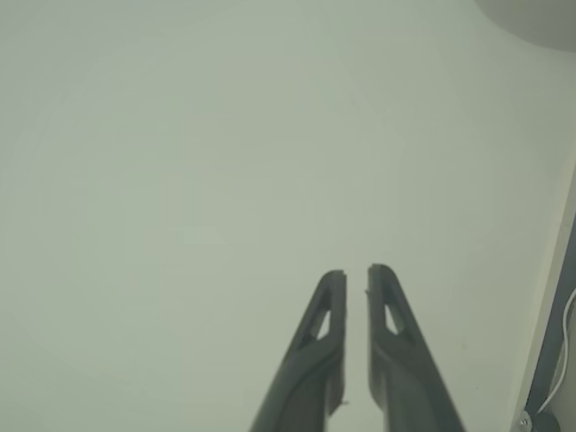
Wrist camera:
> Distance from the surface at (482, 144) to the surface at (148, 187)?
50.8 centimeters.
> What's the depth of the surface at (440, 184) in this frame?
68.0 centimeters.
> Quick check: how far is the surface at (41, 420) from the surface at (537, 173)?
99.8 centimeters.
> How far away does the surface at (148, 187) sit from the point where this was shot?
67.8 centimeters.
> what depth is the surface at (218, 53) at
60.3 centimeters.
